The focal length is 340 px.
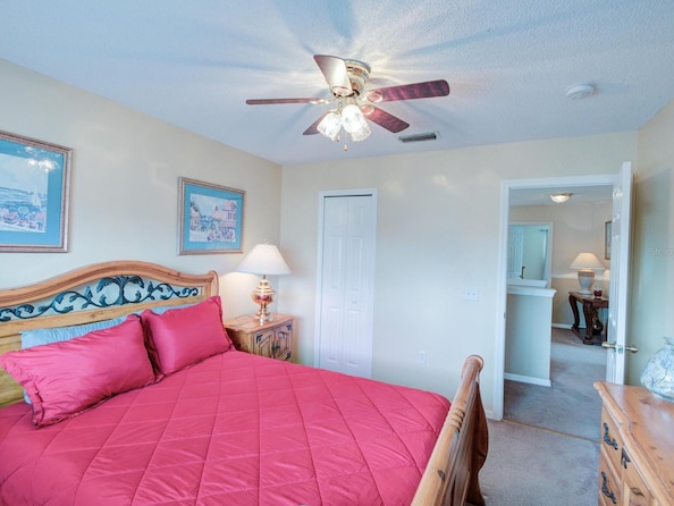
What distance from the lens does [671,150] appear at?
84.7 inches

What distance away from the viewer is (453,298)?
3310 mm

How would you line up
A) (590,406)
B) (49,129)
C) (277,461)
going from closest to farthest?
(277,461)
(49,129)
(590,406)

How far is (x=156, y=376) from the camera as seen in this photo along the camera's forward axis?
2.11 meters

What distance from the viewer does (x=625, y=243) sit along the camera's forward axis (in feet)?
6.96

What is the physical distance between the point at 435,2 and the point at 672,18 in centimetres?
97

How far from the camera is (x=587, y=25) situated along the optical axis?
4.82 ft

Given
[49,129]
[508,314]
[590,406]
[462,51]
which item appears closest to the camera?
[462,51]

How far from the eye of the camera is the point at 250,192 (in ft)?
11.9

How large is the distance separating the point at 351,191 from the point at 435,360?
1943 mm

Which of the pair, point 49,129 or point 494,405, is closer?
point 49,129

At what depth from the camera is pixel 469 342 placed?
324 cm

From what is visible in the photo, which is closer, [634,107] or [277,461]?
[277,461]

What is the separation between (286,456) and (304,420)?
29cm

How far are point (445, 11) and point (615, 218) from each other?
198 centimetres

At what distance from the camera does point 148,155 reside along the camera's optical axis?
2.59 meters

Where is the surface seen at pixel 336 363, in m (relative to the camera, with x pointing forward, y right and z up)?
(3.92, -0.01, -1.26)

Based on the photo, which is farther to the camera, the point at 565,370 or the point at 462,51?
the point at 565,370

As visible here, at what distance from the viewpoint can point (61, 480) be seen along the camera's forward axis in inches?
48.9

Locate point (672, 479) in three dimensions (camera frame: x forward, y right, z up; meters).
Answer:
(1.09, 1.03, -0.70)

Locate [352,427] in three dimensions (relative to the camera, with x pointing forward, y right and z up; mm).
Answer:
(1620, 70, -817)

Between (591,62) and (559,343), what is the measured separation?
17.2 feet

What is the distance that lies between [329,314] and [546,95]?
9.23 feet
